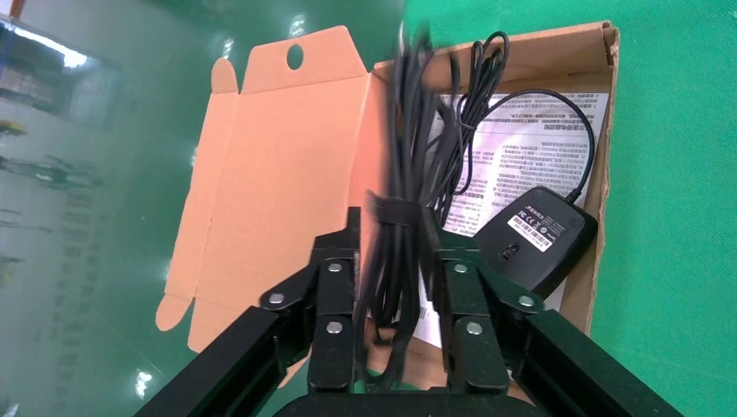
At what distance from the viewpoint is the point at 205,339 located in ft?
1.260

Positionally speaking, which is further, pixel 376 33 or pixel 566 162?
pixel 376 33

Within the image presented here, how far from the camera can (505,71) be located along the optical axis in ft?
0.865

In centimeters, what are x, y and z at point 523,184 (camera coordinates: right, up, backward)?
(10.7, 2.0, -26.1)

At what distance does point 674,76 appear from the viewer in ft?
0.724

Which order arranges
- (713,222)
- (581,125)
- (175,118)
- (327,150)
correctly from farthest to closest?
(175,118), (327,150), (581,125), (713,222)

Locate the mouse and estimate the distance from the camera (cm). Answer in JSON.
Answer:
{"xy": [539, 236], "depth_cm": 22.8}

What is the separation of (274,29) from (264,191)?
0.675 ft

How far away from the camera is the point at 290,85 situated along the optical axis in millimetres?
383

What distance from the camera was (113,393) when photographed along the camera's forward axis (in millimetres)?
514

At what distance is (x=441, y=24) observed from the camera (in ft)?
1.039

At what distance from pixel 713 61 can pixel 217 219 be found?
1.374ft

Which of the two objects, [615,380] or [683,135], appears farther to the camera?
[683,135]

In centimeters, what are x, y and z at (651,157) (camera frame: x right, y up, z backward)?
(16.7, 3.3, -22.2)

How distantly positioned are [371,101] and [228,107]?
0.198m

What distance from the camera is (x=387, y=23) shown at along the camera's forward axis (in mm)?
349

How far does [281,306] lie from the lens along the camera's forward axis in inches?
4.03

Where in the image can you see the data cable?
(408, 157)

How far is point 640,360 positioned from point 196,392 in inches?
9.27
